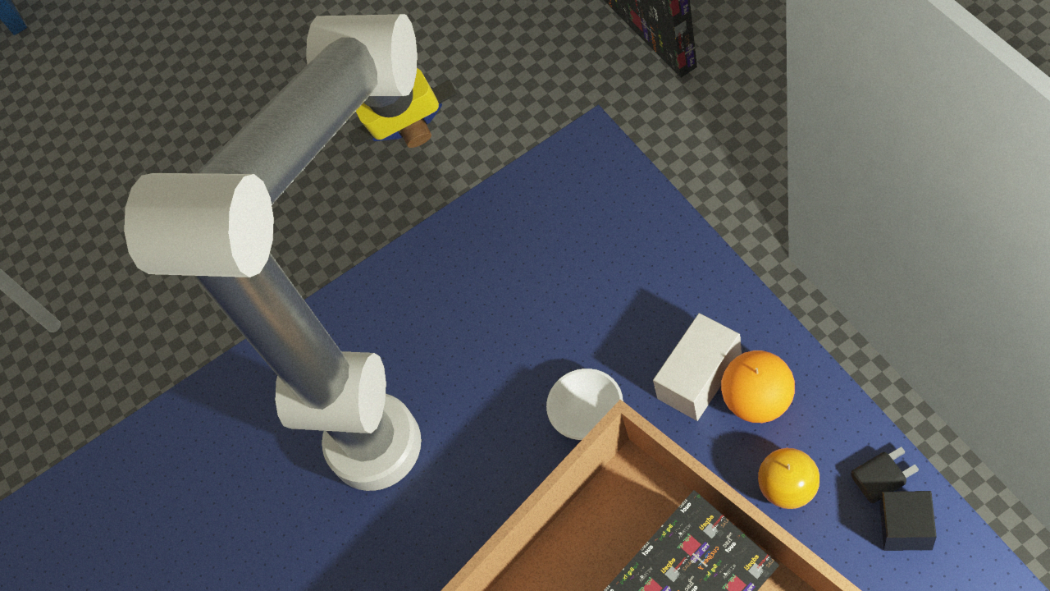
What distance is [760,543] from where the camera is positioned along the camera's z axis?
4.086 ft

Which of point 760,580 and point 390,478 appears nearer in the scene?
point 760,580

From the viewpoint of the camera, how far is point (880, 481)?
124.0 centimetres

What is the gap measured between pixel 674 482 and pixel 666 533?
11.4 centimetres

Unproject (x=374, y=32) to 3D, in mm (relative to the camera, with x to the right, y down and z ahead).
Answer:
(-142, -249, 1191)

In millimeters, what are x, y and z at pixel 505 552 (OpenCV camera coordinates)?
(-19, 256, 1253)

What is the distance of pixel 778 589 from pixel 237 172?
2.141ft

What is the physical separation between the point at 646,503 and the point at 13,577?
0.704 metres

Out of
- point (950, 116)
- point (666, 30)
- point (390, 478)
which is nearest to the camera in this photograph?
point (390, 478)

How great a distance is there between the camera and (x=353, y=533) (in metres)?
1.339

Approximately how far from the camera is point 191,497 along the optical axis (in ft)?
4.578

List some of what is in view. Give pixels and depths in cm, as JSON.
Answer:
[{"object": "bowl", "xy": [581, 401], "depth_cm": 135.7}, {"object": "plug", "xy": [881, 475], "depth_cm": 124.2}]

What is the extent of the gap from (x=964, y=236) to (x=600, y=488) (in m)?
0.618

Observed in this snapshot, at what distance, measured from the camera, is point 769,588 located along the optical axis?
4.029 ft

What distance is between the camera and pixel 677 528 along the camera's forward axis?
1190 mm

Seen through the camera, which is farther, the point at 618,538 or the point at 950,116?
the point at 950,116

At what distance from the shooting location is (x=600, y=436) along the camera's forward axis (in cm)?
126.2

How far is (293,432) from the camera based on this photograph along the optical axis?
4.626 ft
